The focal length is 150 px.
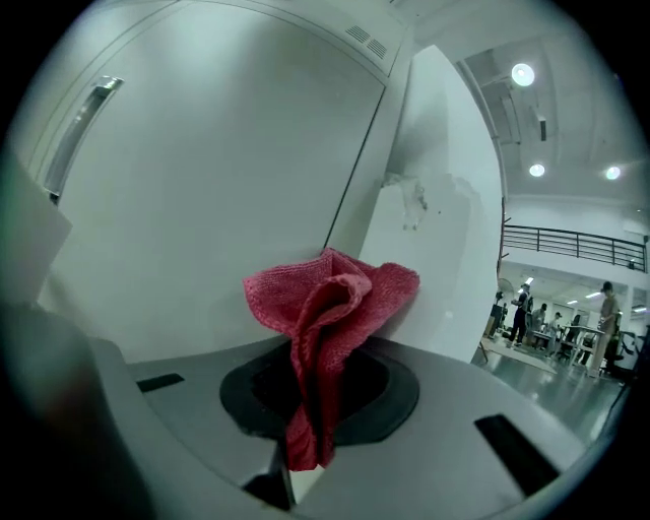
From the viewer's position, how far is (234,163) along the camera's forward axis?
75mm

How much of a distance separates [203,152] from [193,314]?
98 millimetres

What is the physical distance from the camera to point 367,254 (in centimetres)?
11.6

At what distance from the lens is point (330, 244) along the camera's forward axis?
0.360 feet

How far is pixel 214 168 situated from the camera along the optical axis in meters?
0.070

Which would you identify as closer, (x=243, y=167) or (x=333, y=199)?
(x=243, y=167)

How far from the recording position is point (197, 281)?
7.5 cm

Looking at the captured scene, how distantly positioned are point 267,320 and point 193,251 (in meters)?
0.059

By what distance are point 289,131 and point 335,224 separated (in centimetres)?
7.3

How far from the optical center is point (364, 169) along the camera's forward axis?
0.373ft

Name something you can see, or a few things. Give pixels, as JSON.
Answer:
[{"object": "white pillar", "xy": [437, 235]}]

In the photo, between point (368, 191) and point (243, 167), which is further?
point (368, 191)

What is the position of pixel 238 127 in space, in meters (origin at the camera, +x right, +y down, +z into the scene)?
(-0.054, -0.080, 0.070)

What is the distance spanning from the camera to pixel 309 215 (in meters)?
0.100

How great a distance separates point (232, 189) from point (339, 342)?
0.106 m

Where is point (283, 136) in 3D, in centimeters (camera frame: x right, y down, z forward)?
(-2.7, -7.9, 8.4)

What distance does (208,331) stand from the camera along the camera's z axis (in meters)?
0.081
